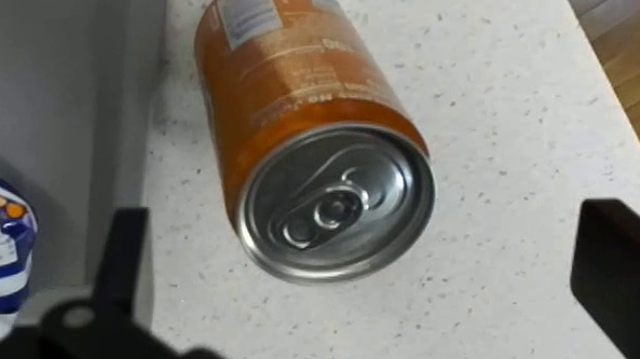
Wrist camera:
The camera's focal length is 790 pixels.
Input: distance from camera to the orange can at (323, 122)? Spell it out. Answer 'not visible' if you can't see it.
Output: Twenty centimetres
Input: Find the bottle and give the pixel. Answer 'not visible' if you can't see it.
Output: not visible
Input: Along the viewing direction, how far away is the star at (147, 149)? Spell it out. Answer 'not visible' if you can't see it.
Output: not visible
